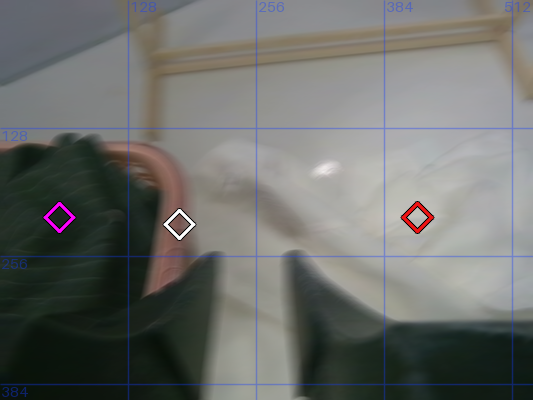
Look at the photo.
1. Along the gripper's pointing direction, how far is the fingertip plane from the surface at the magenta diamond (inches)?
3.0 in
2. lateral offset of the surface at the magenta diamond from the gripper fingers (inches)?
6.0 in left
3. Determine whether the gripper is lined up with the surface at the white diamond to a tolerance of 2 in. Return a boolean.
false
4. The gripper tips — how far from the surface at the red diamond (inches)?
11.8 in
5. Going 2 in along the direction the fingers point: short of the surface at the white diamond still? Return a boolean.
true
